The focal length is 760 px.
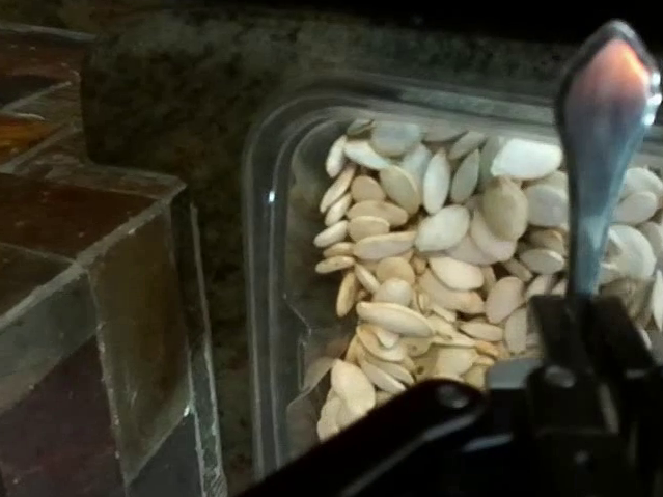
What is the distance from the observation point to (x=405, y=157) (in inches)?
8.50

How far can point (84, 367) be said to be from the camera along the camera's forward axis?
0.25 m

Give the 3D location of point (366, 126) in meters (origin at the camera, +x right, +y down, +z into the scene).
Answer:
(0.010, -0.034, 0.211)

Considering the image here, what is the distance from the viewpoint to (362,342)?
0.801 ft

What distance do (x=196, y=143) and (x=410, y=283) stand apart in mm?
103

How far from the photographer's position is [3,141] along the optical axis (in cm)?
32.6

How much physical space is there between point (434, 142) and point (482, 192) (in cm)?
1.9

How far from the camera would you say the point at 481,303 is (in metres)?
0.24

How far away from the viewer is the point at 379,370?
250 mm

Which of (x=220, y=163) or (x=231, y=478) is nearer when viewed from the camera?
(x=220, y=163)

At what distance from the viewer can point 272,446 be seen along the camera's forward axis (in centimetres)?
25.0

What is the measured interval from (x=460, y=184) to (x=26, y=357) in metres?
0.13

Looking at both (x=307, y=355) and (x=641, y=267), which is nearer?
(x=641, y=267)

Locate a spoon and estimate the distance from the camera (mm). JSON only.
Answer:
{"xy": [607, 127], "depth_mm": 149}

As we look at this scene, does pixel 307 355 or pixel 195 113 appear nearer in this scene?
pixel 307 355

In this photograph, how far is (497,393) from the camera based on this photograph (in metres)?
0.13

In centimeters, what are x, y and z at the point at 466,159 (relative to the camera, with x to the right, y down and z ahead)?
(3.8, -2.5, 21.0)

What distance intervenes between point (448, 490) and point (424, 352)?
0.13m
